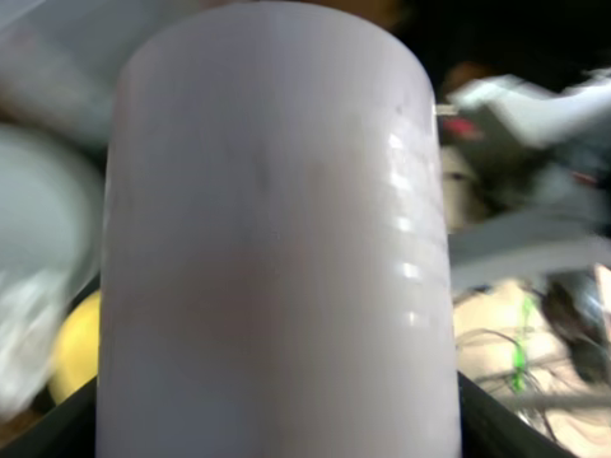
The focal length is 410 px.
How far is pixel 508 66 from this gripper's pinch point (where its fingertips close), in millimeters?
140

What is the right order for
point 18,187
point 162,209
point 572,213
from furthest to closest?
point 18,187 → point 572,213 → point 162,209

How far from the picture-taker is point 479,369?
74.32 inches

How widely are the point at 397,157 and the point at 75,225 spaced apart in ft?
1.396

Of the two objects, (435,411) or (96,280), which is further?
(96,280)

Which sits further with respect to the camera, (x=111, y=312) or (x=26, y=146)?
(x=26, y=146)

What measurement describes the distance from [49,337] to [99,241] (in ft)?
0.384

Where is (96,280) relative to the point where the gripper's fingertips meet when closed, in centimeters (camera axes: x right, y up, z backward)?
(-20.5, -1.8, -30.9)

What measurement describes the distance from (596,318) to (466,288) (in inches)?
49.43

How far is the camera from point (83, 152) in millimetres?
438

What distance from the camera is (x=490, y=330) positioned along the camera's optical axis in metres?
2.026

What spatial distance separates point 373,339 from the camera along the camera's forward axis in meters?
0.058

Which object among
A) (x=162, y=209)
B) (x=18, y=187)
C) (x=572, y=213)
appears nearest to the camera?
(x=162, y=209)

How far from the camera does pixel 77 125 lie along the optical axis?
0.436m

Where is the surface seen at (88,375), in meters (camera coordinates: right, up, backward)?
(-0.198, -0.134, -0.363)

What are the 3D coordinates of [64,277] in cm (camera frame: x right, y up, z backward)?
(-23.3, -4.7, -38.4)

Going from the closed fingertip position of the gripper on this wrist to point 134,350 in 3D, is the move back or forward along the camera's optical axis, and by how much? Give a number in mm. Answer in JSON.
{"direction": "back", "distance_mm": 35}

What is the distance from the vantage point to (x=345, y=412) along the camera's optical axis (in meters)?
0.054

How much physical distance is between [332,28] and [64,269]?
0.412 metres

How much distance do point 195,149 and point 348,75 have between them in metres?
0.027

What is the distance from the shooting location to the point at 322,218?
60 millimetres

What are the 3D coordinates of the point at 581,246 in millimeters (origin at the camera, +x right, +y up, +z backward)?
(226, -14, -352)

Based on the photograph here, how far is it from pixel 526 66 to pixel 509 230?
0.274 metres

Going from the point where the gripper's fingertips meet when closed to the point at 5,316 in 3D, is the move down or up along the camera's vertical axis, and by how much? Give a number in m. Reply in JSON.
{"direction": "down", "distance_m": 0.036}

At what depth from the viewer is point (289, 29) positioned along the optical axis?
6.6 cm

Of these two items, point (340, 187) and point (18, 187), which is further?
point (18, 187)

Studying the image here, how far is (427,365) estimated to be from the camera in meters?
0.063
